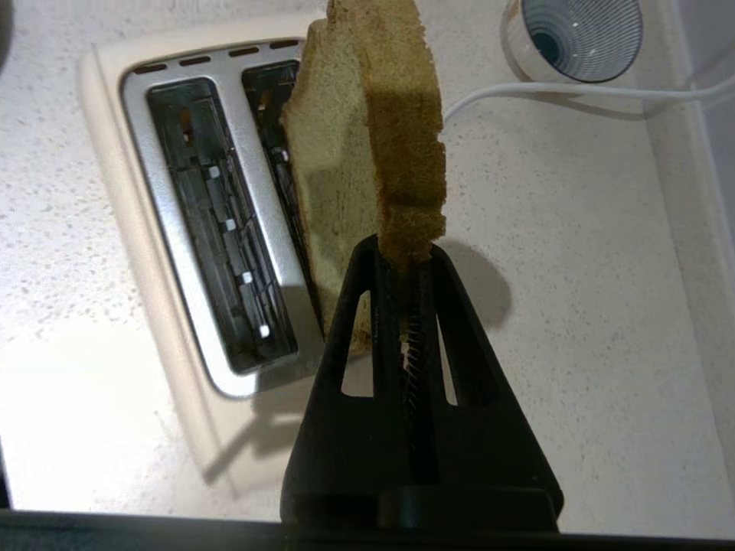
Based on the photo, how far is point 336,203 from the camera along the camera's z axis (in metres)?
0.160

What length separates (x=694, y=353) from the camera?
0.436 meters

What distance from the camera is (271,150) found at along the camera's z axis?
189mm

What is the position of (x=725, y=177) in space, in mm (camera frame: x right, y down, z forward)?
(326, -90, 456)

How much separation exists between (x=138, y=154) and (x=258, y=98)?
0.051 m

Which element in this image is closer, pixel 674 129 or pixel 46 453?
pixel 46 453

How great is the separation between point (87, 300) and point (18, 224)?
67mm

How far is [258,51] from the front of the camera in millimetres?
194

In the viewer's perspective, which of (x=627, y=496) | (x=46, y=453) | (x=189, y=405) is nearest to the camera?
(x=189, y=405)

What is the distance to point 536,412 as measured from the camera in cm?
39.3

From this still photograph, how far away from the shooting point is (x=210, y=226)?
0.605ft

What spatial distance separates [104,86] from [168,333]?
98mm

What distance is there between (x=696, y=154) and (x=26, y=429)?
1.919 feet

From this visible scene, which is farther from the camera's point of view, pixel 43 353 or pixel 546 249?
pixel 546 249

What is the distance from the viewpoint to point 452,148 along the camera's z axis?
402mm

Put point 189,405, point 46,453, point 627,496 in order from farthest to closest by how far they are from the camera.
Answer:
point 627,496 > point 46,453 > point 189,405

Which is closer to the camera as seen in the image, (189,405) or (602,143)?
(189,405)

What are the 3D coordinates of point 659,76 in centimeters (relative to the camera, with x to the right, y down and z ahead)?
(26.9, -18.4, 46.0)

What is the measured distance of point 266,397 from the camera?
0.585 feet

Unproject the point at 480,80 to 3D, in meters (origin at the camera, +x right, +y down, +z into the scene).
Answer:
(0.093, -0.162, 0.412)

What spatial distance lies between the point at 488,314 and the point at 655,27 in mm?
315

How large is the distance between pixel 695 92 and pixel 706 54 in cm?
3.3

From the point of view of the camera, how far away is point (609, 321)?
1.371 ft
